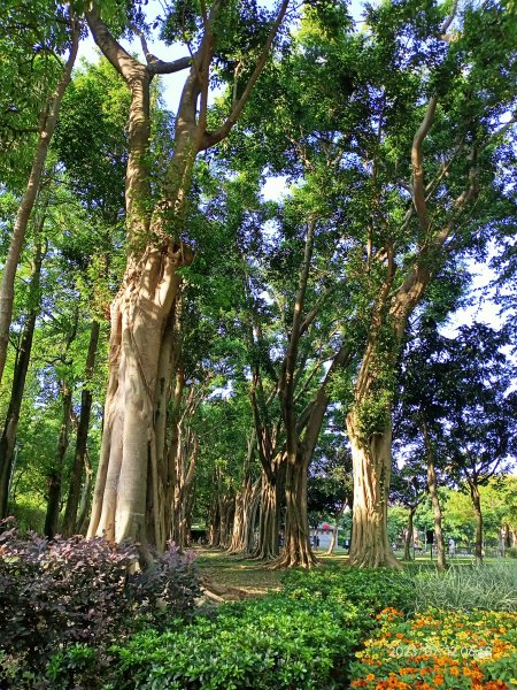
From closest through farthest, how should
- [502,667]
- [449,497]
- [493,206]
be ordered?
[502,667] < [493,206] < [449,497]

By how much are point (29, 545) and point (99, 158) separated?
8.82 m

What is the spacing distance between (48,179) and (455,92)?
26.5 feet

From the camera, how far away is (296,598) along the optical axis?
18.5ft

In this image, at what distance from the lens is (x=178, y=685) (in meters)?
2.88

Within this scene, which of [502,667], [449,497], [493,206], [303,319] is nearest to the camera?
[502,667]

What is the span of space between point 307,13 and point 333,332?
10030mm

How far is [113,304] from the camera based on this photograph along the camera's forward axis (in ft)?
24.6

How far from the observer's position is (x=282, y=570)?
47.0 ft

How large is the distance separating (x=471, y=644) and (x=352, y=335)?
10.0 meters

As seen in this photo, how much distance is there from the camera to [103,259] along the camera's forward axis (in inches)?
418

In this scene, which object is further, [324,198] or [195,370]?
[195,370]

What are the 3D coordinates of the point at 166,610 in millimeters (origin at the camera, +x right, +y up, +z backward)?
(-696, -1992, -4297)

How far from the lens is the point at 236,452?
28.7 metres

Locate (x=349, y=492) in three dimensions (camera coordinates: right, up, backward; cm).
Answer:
(496, -802, -3105)

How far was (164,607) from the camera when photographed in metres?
4.36

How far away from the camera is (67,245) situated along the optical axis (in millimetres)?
13703

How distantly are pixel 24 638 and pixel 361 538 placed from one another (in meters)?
9.77

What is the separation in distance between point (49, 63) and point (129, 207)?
6.10ft

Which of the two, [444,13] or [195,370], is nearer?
[444,13]

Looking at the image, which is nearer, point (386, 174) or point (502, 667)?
point (502, 667)

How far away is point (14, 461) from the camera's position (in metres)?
23.7

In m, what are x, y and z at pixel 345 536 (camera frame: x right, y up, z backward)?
(10.20, -22.50, -67.19)
